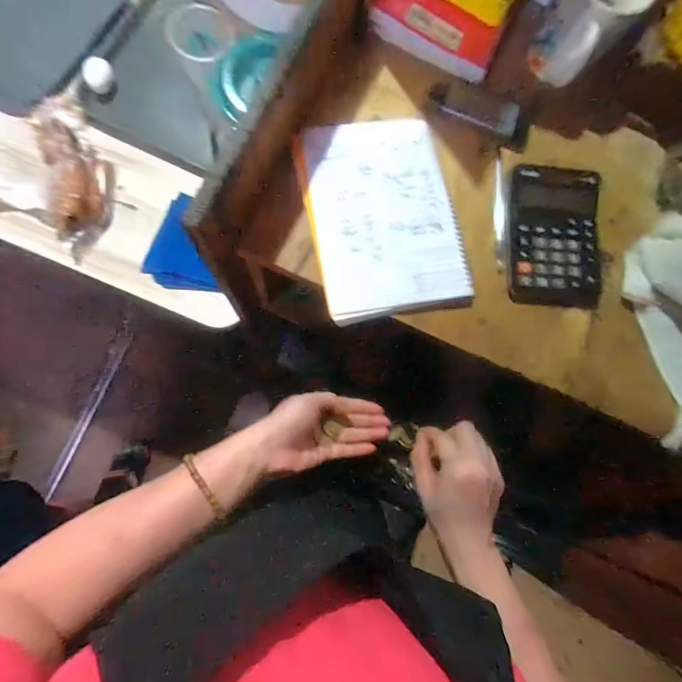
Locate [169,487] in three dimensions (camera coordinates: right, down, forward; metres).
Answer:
(-0.150, 0.128, 0.316)

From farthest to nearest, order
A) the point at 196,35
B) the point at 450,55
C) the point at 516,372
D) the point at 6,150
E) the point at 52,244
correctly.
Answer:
the point at 6,150 → the point at 52,244 → the point at 196,35 → the point at 450,55 → the point at 516,372

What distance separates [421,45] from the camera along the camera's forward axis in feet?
1.35

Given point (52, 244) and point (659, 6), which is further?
point (52, 244)

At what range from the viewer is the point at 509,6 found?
1.317ft

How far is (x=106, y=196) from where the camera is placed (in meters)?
0.63

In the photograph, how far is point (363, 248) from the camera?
0.37m

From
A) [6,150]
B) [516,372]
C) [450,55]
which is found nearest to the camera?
[516,372]

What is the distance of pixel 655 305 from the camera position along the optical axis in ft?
1.34

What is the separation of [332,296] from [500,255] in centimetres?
19.1

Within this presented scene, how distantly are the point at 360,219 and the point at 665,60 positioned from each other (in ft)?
1.20

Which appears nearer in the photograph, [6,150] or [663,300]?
[663,300]

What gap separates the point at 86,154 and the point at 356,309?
0.63 metres

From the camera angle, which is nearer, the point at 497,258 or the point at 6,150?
the point at 497,258

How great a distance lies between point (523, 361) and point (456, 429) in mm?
100

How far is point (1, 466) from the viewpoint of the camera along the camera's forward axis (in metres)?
0.59

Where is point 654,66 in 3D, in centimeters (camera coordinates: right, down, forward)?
(34.0, -29.8, 39.2)

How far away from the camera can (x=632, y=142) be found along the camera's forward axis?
0.43m

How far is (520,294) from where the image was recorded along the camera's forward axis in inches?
15.12

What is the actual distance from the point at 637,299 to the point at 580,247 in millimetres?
93

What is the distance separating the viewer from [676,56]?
14.78 inches

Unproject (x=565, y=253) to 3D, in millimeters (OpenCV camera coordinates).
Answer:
(238, -93, 384)

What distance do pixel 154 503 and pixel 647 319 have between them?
1.785ft
